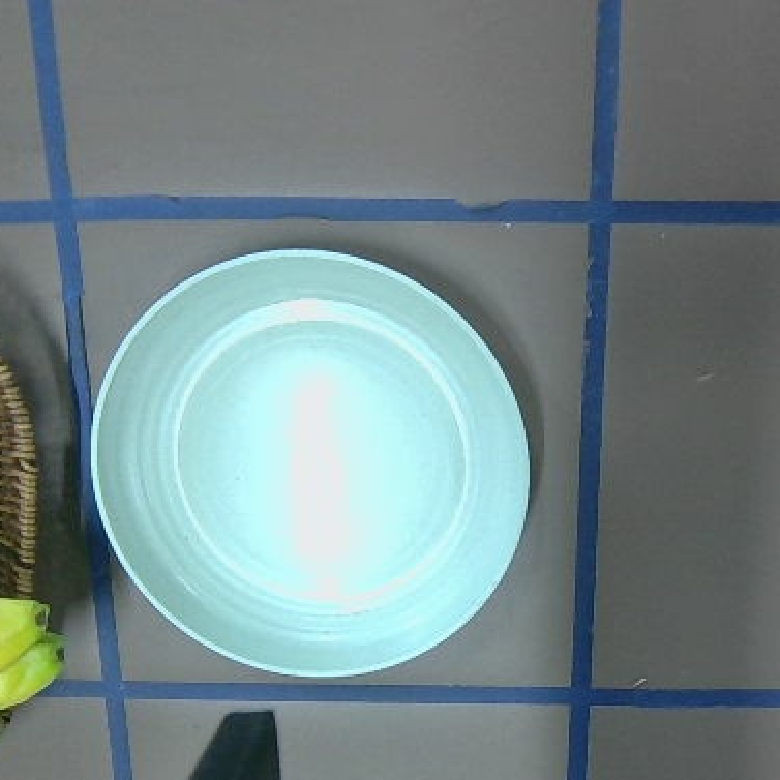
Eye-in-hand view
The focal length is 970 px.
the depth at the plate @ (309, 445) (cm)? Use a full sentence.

Seen from the camera, the plate @ (309, 445) lies at a depth of 45.1 cm.

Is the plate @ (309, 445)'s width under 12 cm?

nope

